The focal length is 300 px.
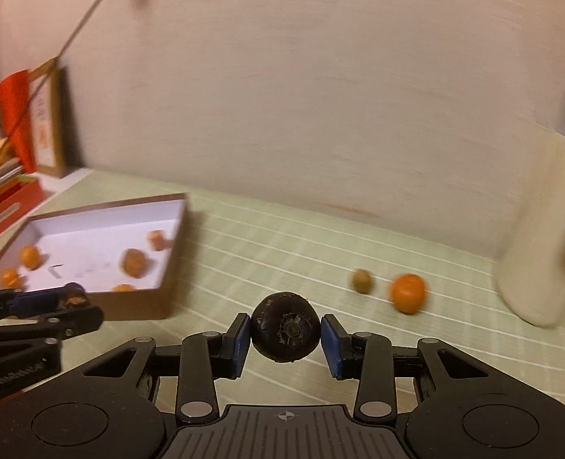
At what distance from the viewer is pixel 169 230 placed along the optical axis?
44.6 centimetres

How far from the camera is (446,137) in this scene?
1.169 feet

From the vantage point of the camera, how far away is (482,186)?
1.184ft

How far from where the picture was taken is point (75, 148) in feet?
2.424

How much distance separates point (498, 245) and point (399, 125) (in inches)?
9.29

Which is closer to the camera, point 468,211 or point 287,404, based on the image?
point 287,404

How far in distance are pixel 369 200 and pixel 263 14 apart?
1.081 ft

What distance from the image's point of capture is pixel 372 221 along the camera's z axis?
47.1cm

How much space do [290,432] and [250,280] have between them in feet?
1.018

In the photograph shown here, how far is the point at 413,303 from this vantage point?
287 mm

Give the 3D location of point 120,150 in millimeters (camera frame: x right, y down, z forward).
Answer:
(-388, -196, 649)

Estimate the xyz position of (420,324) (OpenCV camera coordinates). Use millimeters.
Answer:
(147, 99, 292)

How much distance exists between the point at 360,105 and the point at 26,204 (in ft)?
2.407

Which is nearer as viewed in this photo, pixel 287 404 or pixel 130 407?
pixel 130 407

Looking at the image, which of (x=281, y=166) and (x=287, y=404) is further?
(x=281, y=166)

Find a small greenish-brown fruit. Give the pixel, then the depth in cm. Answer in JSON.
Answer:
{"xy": [361, 280], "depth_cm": 32.4}

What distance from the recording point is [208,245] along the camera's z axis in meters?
0.416

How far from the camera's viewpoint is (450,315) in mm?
299

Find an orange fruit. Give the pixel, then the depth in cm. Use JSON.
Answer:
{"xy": [408, 292], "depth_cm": 29.0}
